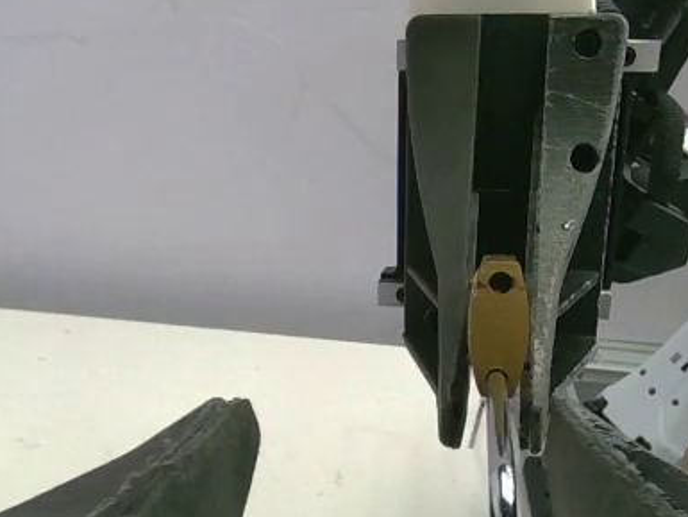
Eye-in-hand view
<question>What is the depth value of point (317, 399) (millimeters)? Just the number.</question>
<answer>711</answer>
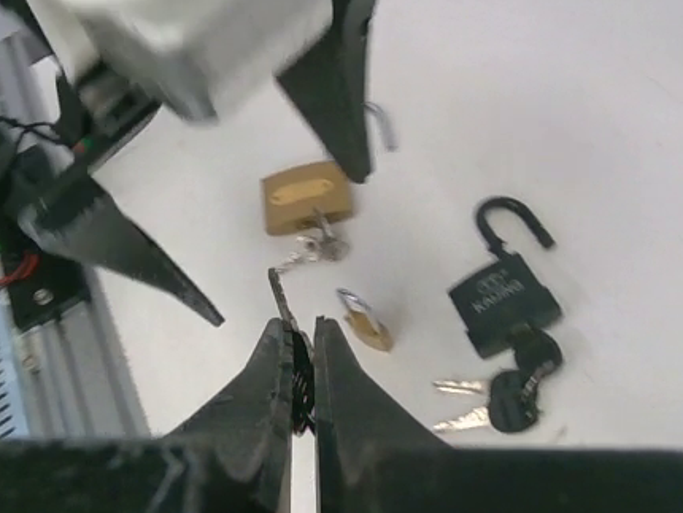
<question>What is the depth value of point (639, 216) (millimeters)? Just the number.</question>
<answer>416</answer>
